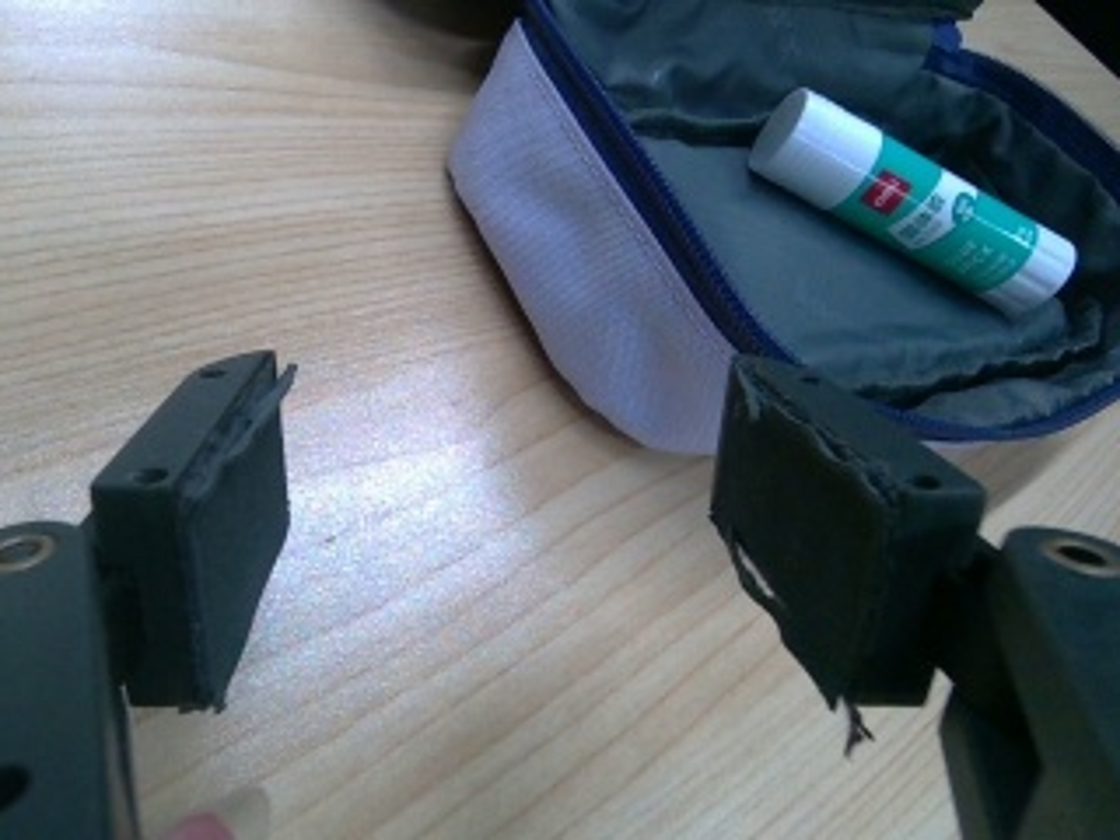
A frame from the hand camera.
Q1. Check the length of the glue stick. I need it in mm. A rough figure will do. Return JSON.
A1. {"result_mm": 101}

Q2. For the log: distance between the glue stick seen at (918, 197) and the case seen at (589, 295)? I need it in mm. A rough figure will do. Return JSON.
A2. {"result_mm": 132}

